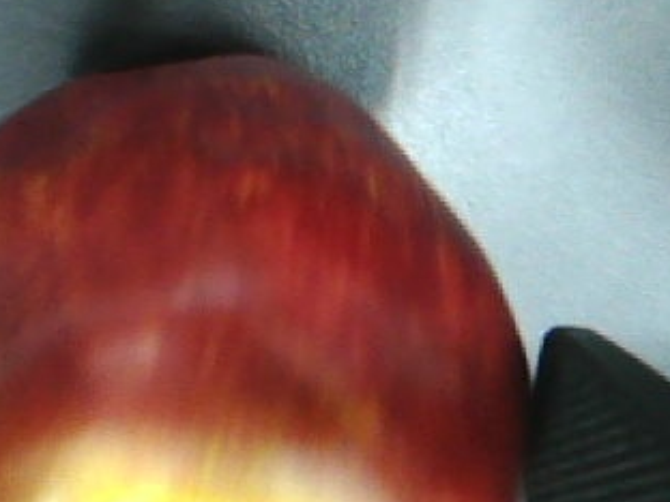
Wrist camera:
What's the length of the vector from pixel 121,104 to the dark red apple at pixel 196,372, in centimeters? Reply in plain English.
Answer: I get 3.6 centimetres.
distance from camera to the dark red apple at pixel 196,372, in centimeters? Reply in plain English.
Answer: 9.7 centimetres, roughly.
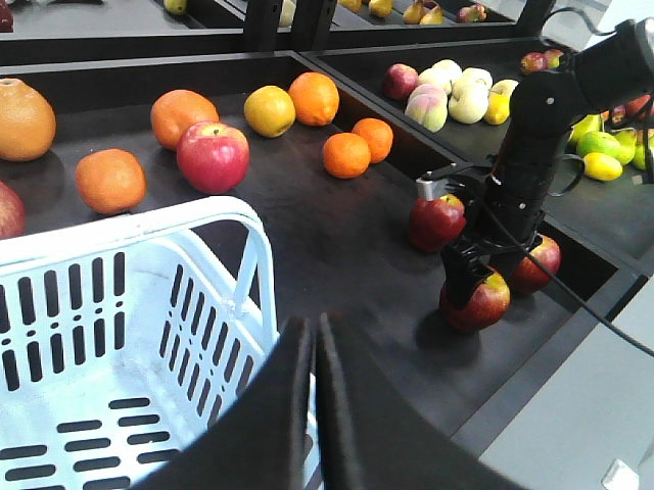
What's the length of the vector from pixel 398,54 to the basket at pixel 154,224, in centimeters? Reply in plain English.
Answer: I get 106.4 centimetres.
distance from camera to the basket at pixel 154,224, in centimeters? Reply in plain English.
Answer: 24.8 centimetres, roughly.
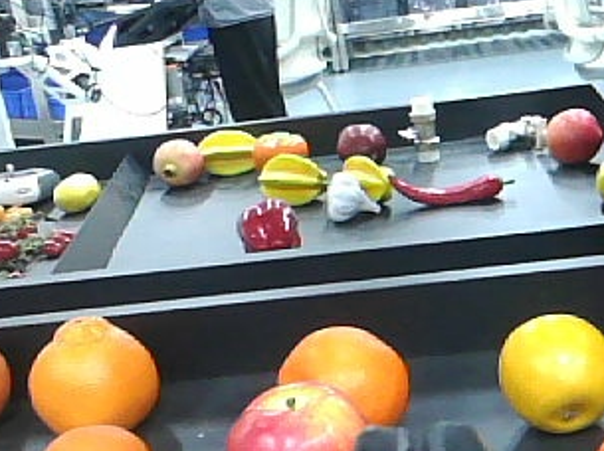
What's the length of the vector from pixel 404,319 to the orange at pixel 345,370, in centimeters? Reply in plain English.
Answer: I get 17.3 centimetres.
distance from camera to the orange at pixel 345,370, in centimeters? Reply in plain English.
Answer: 68.2 centimetres, roughly.
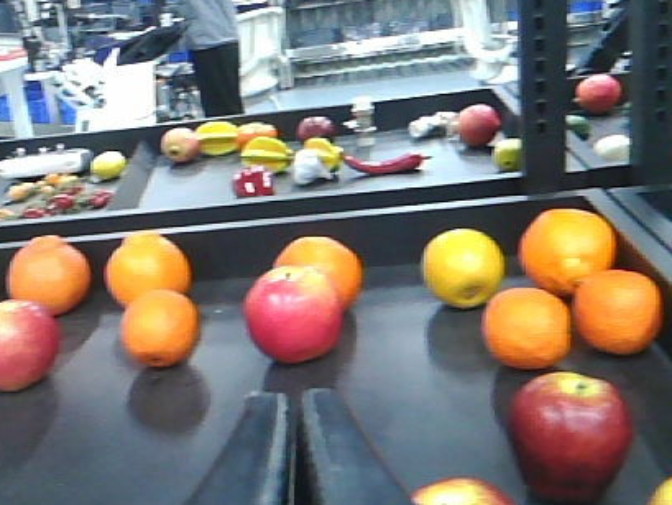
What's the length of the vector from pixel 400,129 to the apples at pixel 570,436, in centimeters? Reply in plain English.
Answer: I get 131.0 centimetres.
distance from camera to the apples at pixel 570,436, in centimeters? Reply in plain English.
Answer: 52.7 centimetres, roughly.
